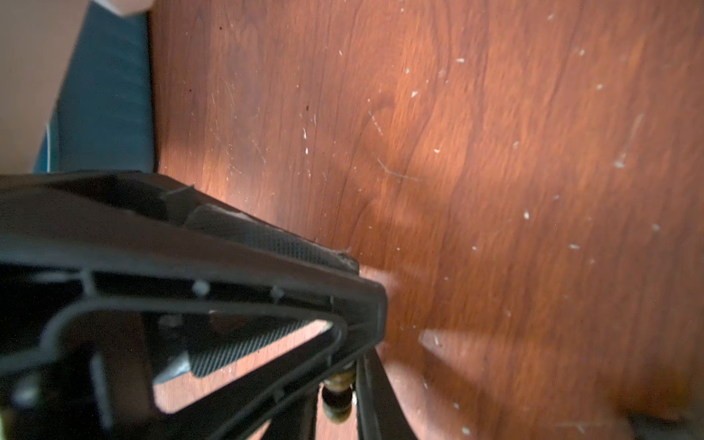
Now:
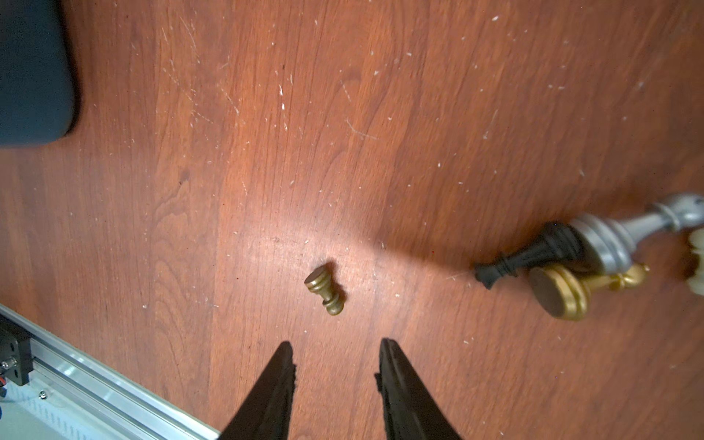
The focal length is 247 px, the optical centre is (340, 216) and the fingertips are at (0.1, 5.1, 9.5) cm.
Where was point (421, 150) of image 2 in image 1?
[492, 193]
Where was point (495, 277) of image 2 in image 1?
out of view
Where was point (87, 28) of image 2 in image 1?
[167, 104]
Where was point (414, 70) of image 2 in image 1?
[469, 80]
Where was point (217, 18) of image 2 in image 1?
[251, 74]
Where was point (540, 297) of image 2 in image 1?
out of view
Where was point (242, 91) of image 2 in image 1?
[269, 140]
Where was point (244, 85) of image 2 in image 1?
[271, 133]
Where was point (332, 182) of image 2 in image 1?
[361, 240]
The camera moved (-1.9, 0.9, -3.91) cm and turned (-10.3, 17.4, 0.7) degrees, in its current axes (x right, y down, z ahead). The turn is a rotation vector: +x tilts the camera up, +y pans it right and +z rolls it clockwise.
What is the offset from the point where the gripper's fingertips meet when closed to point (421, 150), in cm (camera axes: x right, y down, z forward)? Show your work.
Same point in image 1: (492, 193)
Lens distortion: small
Without the rotation = (492, 193) rotated by (10.3, -17.4, -0.7) degrees = (405, 151)
Disparity in x = 405 - 421 = -16 px
Pixels from centre = 405 - 340 = 65 px
Depth = (focal length * move right - pixels from centre * move ahead) / disparity = (247 * (-1.9) - 65 * (-3.91)) / (-16) = (-469.3 - (-254.15)) / (-16) = -215.15 / (-16) = 13.4 cm
Right of the camera ≈ 4.4 cm
Down from the camera ≈ -3.3 cm
Offset = (right, down, depth) - fingertips = (4.4, -3.3, 13.4) - (0.1, 5.1, 9.5) = (4.3, -8.4, 3.9) cm
If I closed now, would that point be between the fingertips? no
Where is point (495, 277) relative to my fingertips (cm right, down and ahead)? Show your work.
Same point in image 1: out of view, so can't triangulate
Depth by eye ≈ 12.1 cm
Right of the camera ≈ 7.6 cm
Down from the camera ≈ 2.8 cm
Offset = (right, down, depth) - fingertips = (7.6, 2.8, 12.1) - (0.1, 5.1, 9.5) = (7.5, -2.3, 2.6) cm
If I closed now, would that point be between the fingertips? no
